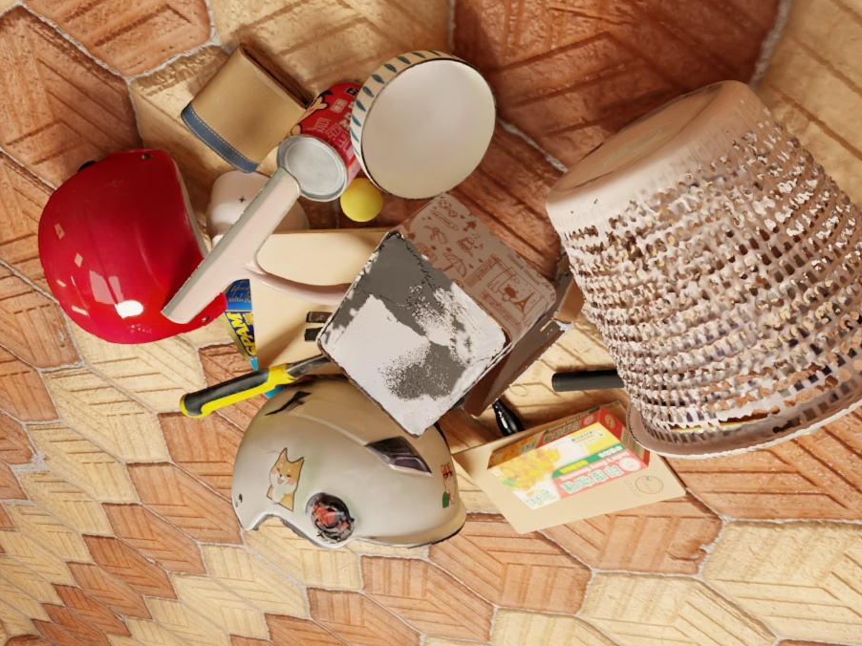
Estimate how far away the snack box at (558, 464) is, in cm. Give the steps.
Edge pixels: (499, 481), (629, 433)
Actual size ~ 14.6 cm
Size in pixels = sqrt((629 - 499)**2 + (481 - 433)**2) = 139 px
Focal length ~ 880 px
Distance = focal length * actual size / size in pixels = 880 * 14.6 / 139 = 92.4 cm
